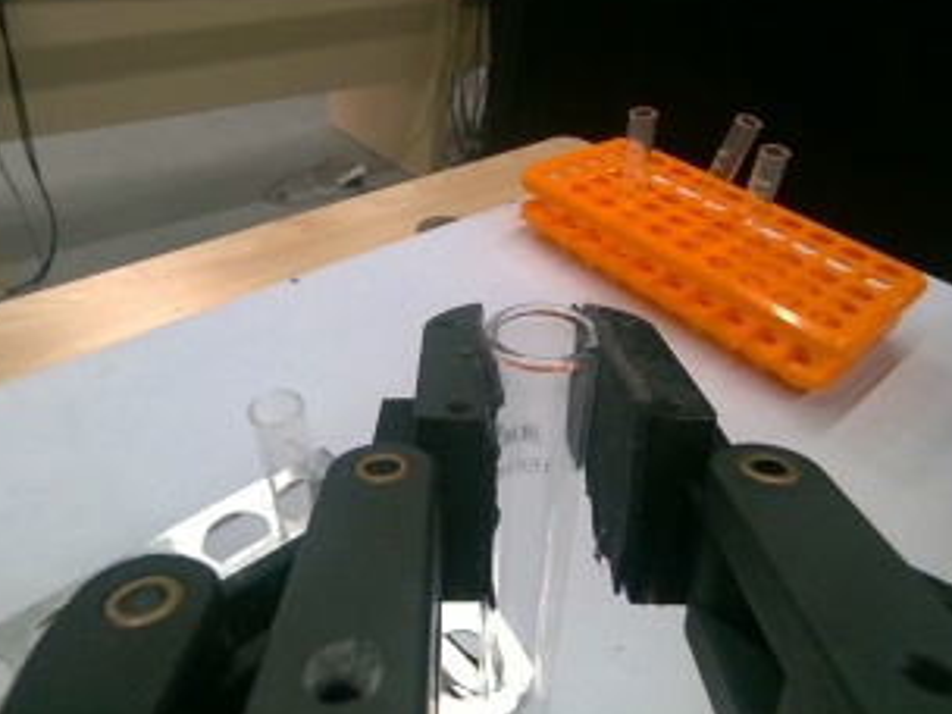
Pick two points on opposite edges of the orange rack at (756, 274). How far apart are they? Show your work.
Physical span ≈ 24.6 cm
Edges: (529, 166), (874, 338)
Span in the image = √((874 − 529)² + (338 − 166)²) = 385 px
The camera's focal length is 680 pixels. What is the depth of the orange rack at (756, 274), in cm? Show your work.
Distance = focal length × physical span ÷ span in the image = 680 × 24.6 ÷ 385 = 43.4 cm
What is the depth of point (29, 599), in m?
0.249
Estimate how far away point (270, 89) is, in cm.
158.3
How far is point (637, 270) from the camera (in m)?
0.440
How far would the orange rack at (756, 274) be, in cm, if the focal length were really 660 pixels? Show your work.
Distance = focal length × physical span ÷ span in the image = 660 × 24.6 ÷ 385 = 42.2 cm
